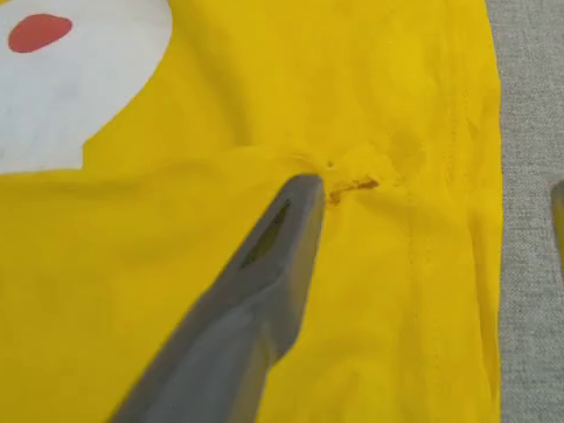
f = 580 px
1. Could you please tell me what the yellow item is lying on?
A grey woven surface
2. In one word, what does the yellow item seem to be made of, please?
Fabric
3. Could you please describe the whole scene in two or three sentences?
A yellow cloth item with a white and red design in one corner is spread over a grey woven surface. It has a reddish-brown stain and some creases near the middle. A grey gripper finger reaches in from the bottom, and part of another object shows at the right edge.
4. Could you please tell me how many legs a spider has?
A spider has eight legs.
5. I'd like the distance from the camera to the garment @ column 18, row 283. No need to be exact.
The camera is separated from the garment @ column 18, row 283 by 181mm.
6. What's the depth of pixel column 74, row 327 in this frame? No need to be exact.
The photo places pixel column 74, row 327 at a depth of 171mm.
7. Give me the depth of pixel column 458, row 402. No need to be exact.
The distance between the camera and pixel column 458, row 402 comes out to 144mm.
